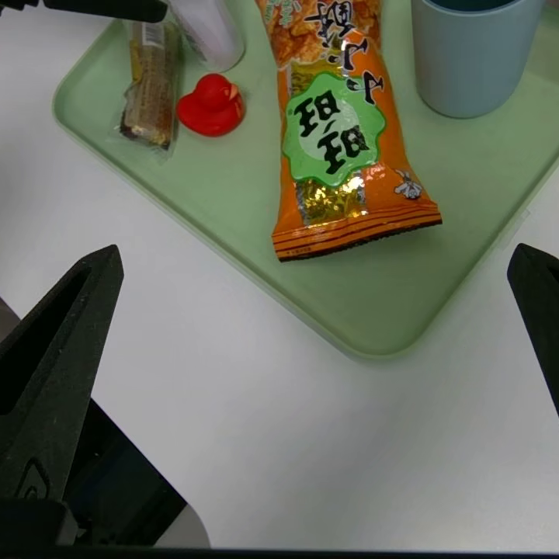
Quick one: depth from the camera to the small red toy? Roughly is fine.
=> About 373 mm.
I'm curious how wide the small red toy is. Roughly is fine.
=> About 47 mm.
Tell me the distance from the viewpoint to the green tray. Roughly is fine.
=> About 331 mm.
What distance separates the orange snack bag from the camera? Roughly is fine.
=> About 318 mm.
